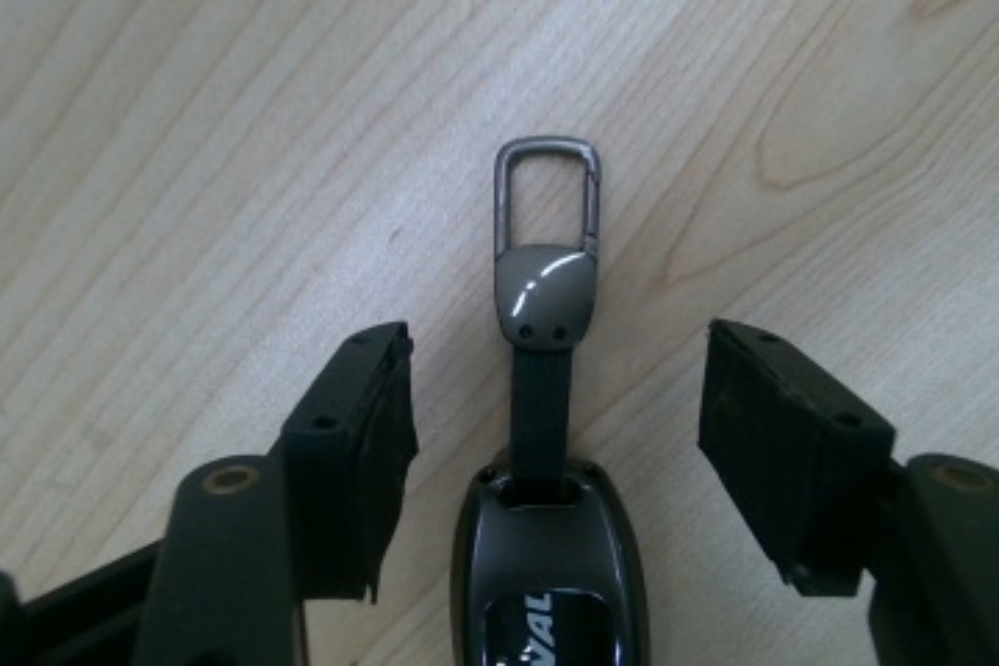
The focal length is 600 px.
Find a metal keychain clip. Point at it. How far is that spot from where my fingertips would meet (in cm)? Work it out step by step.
Where the fingertips would meet: at (548, 373), depth ≈ 11.4 cm
Metal keychain clip: at (542, 270), depth ≈ 11.9 cm
Forward = object depth − fingertip depth = 11.9 − 11.4 = 0.5 cm
Right of the fingertips ≈ -0.1 cm
Down from the fingertips ≈ -2.0 cm
Distance = √(forward² + right² + down²) = √(0.5² + (-0.1)² + (-2.0)²) = 2.1 cm
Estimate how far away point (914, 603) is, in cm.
6.2
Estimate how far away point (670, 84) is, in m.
0.12
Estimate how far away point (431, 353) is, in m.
0.13
